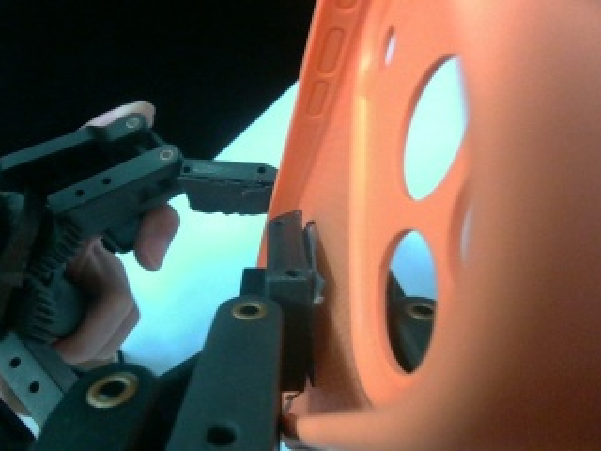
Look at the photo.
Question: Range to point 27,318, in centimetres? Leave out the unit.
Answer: 12.5

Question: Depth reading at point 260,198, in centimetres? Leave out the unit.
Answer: 15.3

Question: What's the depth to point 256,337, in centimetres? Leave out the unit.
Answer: 6.3

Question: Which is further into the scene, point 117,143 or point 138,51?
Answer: point 138,51

